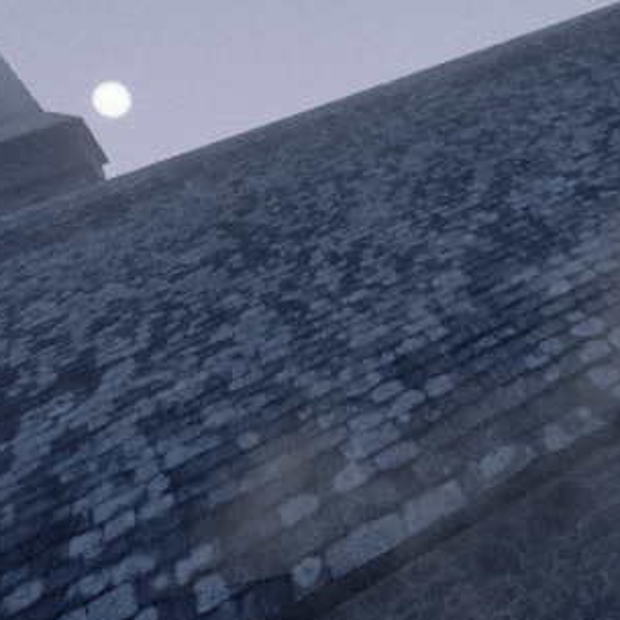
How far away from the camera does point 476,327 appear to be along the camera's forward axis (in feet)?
24.1

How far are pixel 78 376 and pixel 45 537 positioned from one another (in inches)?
85.9

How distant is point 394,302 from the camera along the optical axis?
7.99 m

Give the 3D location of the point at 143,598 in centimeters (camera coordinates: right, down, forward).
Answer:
(-131, 233, 616)

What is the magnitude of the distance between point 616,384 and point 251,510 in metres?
3.67

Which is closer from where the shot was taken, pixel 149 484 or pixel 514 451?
pixel 514 451

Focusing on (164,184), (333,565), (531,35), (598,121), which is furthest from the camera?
(531,35)

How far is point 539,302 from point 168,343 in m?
4.55

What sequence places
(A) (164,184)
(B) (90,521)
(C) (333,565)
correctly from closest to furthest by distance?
1. (C) (333,565)
2. (B) (90,521)
3. (A) (164,184)

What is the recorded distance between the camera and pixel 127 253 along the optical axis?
10.7 m

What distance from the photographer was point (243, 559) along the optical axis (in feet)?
20.1

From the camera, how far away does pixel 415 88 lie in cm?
1283

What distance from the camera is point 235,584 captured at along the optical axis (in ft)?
19.6

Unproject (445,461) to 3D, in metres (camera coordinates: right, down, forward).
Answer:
(1.29, 1.37, 6.22)

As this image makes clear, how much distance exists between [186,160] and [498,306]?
740 centimetres

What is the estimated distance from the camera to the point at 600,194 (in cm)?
849

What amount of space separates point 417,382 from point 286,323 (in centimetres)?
197

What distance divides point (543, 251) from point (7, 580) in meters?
6.46

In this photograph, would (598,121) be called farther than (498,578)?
Yes

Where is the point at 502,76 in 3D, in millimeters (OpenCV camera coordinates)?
(3886, -4719, 12231)

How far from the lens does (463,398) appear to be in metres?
6.67

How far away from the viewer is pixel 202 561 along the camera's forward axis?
624 centimetres
